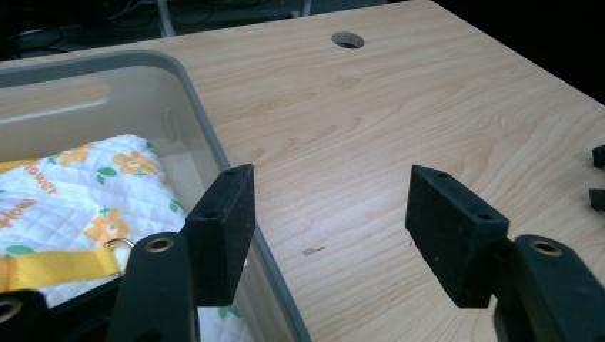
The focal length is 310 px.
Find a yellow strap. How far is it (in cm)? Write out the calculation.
Location: (57, 267)
Edges: (57, 251), (60, 283)
Size in the image = √((60 − 57)² + (283 − 251)²) = 32 px
Actual size ≈ 1.8 cm
Distance from the camera = focal length × actual size / size in the image = 310 × 1.8 / 32 = 17.4 cm
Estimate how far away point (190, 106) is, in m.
0.218
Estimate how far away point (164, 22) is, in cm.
144.7
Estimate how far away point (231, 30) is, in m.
0.438
